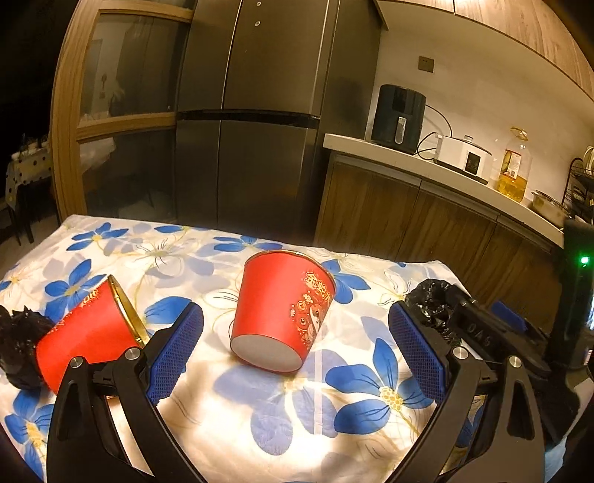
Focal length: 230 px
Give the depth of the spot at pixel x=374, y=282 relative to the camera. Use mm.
299 millimetres
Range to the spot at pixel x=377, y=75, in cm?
95.2 centimetres
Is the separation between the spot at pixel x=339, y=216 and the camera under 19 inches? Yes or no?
no
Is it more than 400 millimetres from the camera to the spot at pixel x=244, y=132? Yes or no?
yes
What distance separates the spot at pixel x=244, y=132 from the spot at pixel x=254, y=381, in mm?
753 millimetres
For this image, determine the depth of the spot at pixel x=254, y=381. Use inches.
5.7 inches
